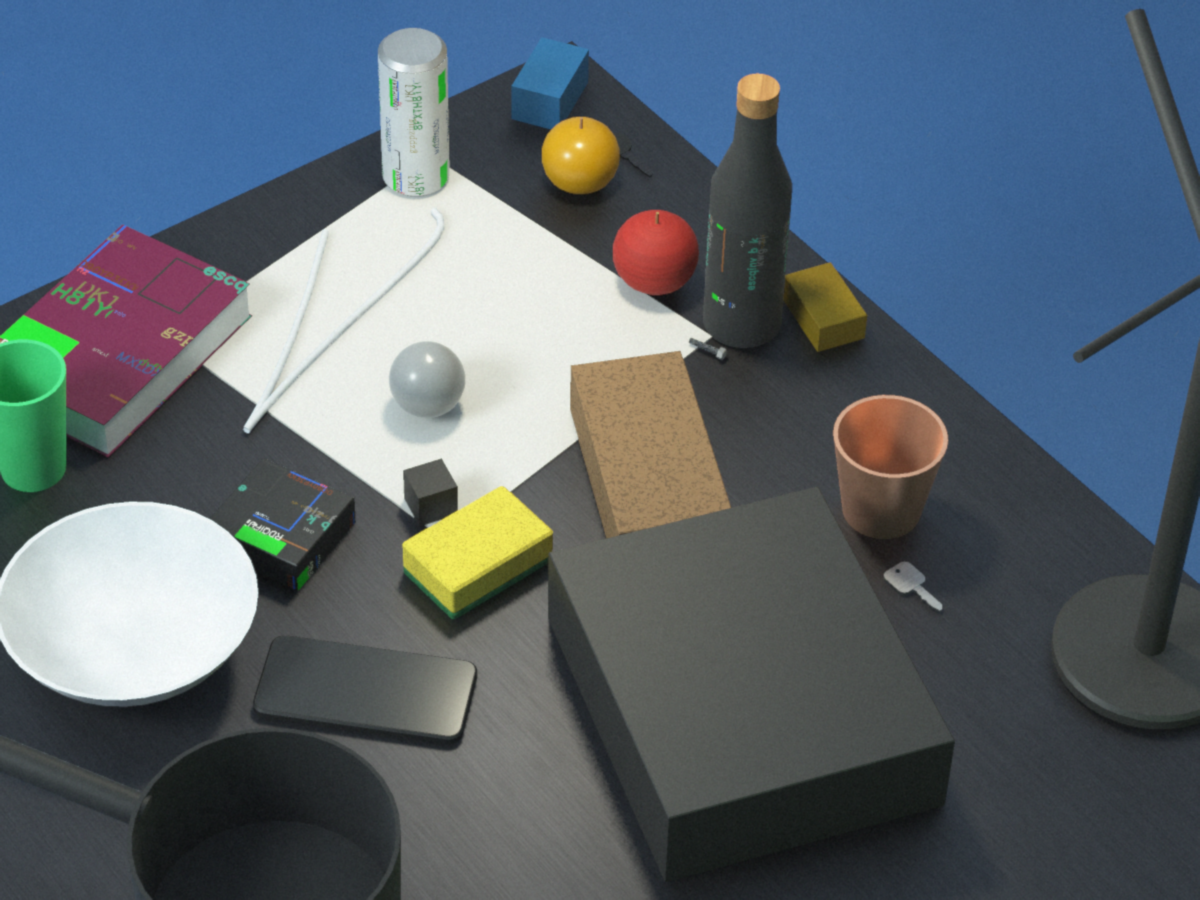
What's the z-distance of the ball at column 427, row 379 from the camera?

7.7 ft

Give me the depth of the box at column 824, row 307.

8.0 ft

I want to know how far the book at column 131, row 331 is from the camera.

7.8 ft

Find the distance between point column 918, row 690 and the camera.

7.0 ft

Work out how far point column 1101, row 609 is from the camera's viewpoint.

7.4 ft

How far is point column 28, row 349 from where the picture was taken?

7.5 ft

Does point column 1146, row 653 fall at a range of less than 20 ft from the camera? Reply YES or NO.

YES

